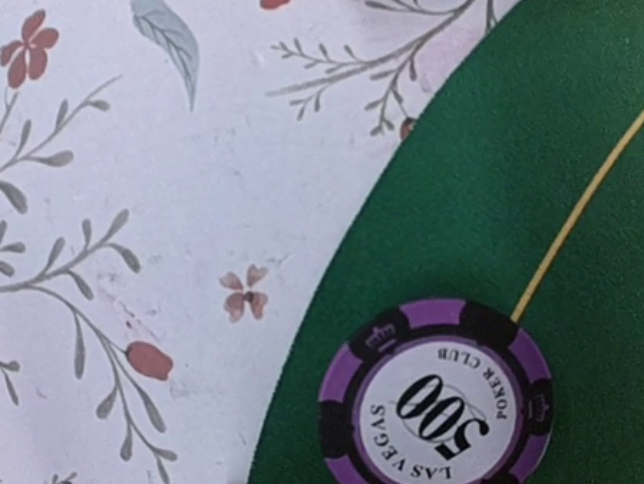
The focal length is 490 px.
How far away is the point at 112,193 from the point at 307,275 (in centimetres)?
4.5

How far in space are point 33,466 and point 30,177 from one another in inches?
2.70

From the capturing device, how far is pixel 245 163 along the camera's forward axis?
0.095 metres

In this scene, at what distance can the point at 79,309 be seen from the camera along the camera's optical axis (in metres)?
0.097

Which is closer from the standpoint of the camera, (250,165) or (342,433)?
(342,433)

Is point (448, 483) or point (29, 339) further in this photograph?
point (29, 339)

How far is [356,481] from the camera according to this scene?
0.240 ft

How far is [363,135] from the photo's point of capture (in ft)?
0.306

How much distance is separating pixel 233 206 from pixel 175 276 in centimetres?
1.8

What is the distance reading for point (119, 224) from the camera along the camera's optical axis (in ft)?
0.316

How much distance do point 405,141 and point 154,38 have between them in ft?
0.193

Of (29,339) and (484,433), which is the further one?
(29,339)

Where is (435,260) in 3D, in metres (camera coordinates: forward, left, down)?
(0.091, -0.021, 0.003)

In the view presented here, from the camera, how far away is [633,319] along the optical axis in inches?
3.44

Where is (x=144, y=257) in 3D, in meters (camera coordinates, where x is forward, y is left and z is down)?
(0.096, 0.036, 0.003)

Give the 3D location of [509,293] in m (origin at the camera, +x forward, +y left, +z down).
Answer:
(0.089, -0.036, 0.010)

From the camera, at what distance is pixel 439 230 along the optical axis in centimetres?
9.1

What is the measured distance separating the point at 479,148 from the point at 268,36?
48mm

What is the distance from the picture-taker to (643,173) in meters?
0.088

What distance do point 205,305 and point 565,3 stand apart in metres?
0.100

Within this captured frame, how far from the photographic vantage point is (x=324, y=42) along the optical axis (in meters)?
0.094
